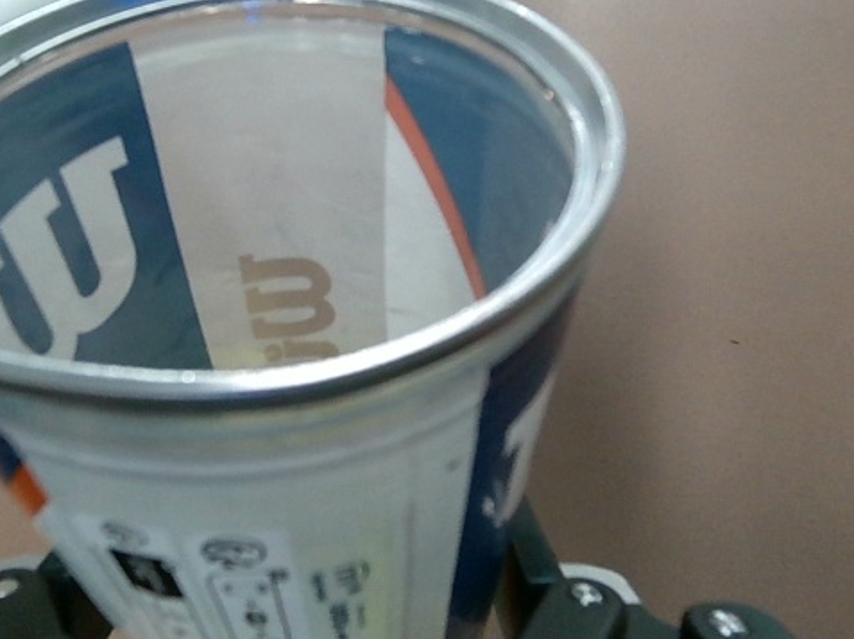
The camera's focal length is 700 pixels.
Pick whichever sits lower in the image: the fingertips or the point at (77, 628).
The point at (77, 628)
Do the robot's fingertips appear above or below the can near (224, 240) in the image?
Below
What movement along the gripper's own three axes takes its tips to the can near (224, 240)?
Left 21 mm, up 71 mm, forward 2 mm
